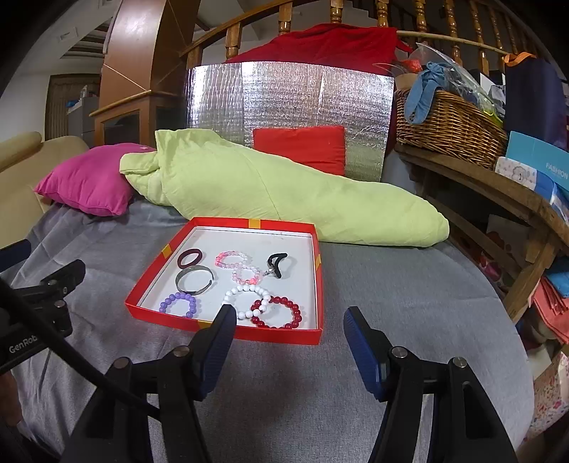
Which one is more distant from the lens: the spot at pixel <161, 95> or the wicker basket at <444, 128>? The spot at pixel <161, 95>.
